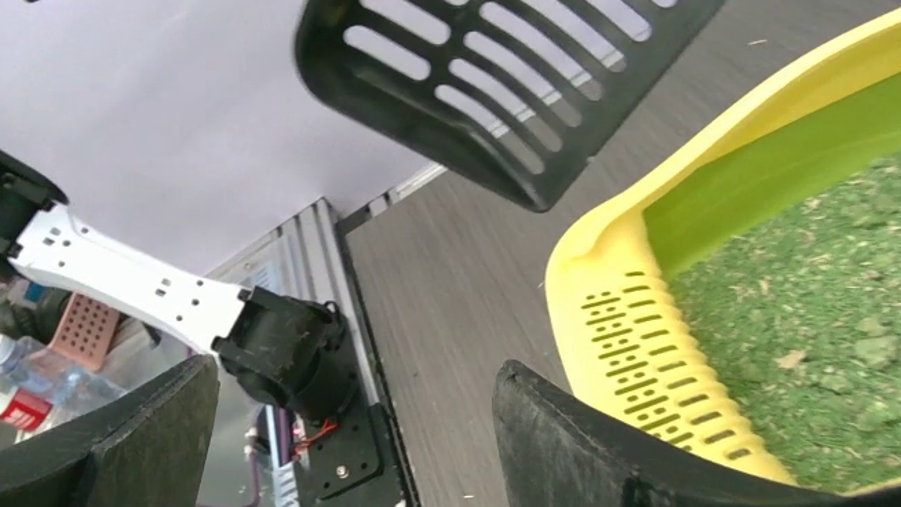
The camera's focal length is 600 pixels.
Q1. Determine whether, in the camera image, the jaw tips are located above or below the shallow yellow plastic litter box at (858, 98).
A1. below

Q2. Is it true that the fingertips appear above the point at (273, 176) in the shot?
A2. no

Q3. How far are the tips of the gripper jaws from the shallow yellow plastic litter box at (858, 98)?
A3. ~412 mm

